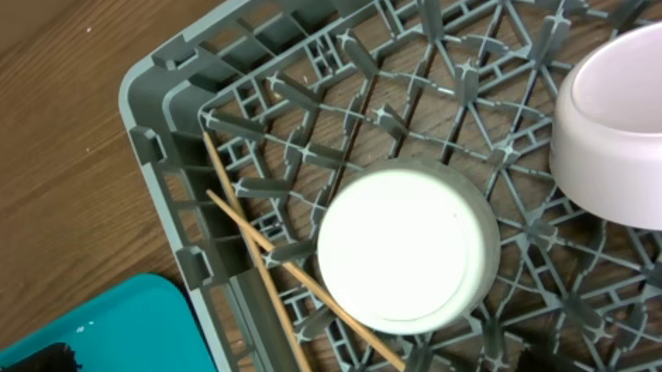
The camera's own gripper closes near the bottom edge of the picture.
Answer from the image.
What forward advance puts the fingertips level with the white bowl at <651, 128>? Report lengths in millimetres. 132 mm
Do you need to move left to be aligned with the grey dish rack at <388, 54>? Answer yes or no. No
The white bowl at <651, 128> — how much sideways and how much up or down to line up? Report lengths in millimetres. Right 162 mm, then up 16 mm
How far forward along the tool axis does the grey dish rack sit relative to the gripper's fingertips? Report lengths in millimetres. 303 mm
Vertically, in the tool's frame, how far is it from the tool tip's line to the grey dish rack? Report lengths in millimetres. Up 28 mm
